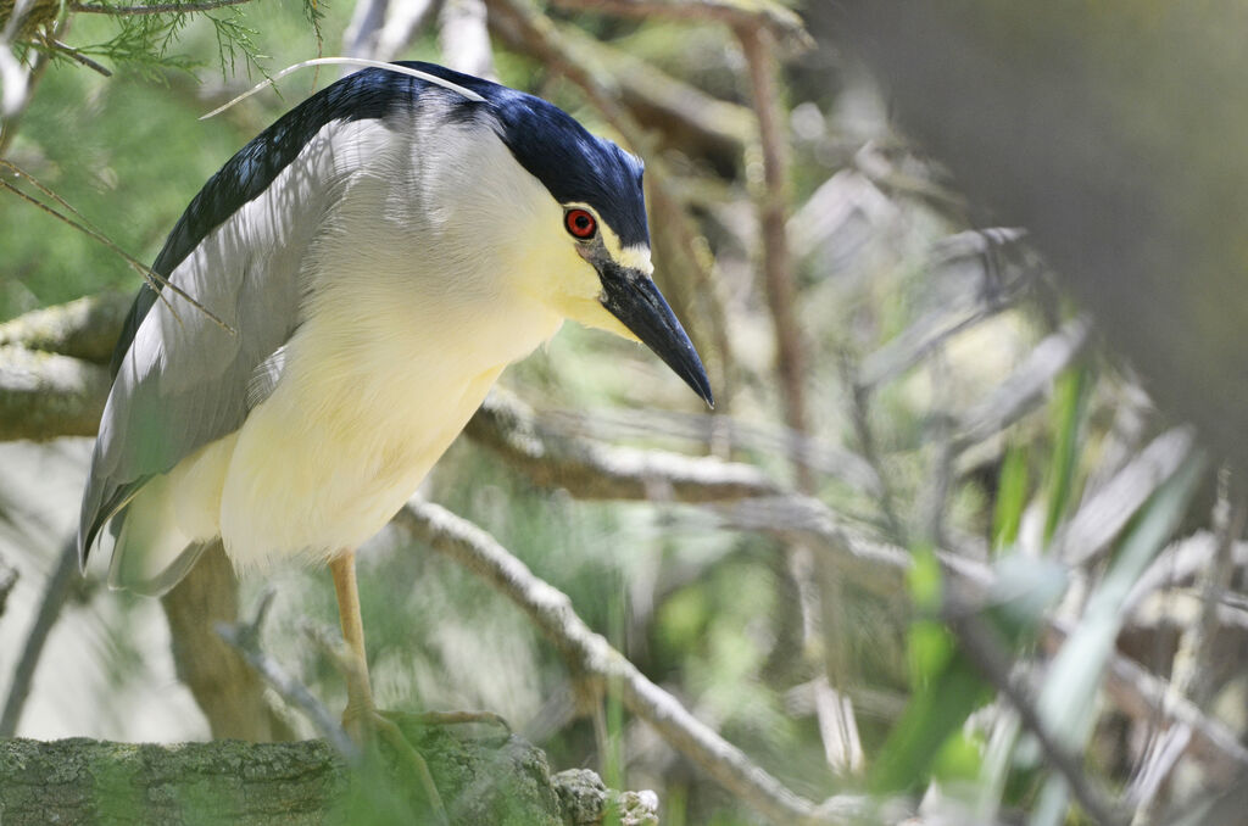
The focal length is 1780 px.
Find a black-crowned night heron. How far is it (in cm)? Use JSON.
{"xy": [358, 322], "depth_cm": 93.7}
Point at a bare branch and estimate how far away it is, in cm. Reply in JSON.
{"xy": [609, 463], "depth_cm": 125.8}
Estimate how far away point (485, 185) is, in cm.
94.5
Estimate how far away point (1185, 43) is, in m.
0.543
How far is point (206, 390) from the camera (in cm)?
99.0
